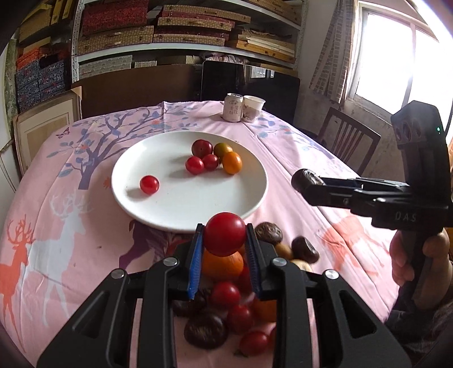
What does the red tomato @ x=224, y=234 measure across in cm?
2.8 centimeters

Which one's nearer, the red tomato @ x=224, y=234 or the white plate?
The red tomato

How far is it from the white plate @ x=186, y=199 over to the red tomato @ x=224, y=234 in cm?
16.4 centimeters

